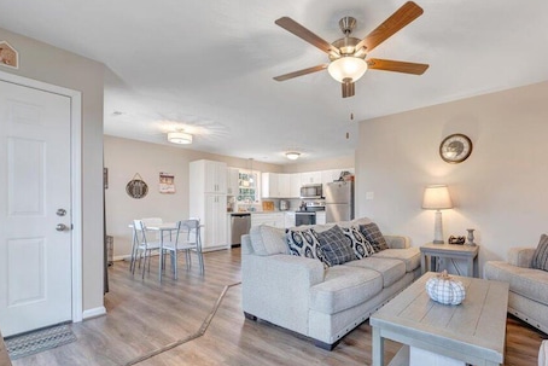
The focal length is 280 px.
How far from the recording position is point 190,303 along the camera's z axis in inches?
121

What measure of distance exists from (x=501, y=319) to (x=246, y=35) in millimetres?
2532

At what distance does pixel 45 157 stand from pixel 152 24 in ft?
4.64

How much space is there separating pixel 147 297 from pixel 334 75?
9.96 ft

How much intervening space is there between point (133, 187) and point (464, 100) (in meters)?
5.75

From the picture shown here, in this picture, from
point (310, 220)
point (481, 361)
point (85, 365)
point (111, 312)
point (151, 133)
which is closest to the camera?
point (481, 361)

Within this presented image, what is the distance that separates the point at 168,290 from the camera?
357cm

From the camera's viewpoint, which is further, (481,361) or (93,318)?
(93,318)

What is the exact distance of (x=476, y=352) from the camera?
105 cm

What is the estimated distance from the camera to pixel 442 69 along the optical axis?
2.62 meters

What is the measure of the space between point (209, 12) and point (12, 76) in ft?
5.42

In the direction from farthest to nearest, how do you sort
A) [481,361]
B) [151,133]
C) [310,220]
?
[310,220] → [151,133] → [481,361]

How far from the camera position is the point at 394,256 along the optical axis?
9.54 feet

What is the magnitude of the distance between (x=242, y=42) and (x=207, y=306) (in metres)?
2.49

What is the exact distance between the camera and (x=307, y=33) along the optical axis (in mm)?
1753

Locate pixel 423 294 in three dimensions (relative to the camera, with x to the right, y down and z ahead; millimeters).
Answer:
(1012, 750, 1713)

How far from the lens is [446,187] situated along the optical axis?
3.17 m

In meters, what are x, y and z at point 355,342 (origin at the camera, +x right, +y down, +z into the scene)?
(0.64, 1.24, 2.02)

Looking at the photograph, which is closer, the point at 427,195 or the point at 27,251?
the point at 27,251

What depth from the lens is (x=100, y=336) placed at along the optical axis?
94.7 inches

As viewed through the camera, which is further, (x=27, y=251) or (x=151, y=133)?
(x=151, y=133)

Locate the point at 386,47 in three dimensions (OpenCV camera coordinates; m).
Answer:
(0.96, -1.10, 2.33)

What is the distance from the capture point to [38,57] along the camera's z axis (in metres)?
2.73
